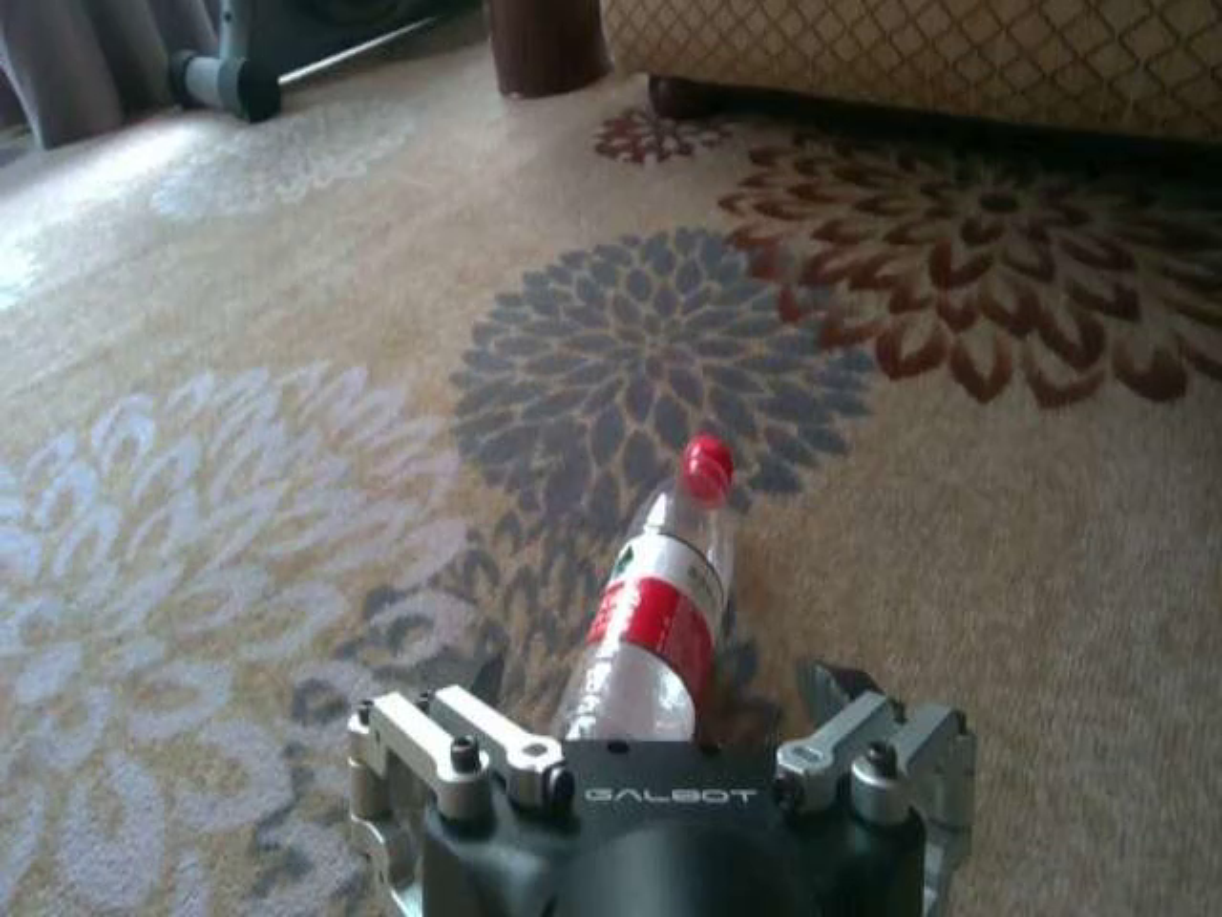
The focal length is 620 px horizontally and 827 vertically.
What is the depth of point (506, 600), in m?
0.385
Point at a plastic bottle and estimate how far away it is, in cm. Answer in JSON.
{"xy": [638, 682], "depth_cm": 27.0}
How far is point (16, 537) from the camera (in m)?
0.486
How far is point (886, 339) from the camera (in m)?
0.501
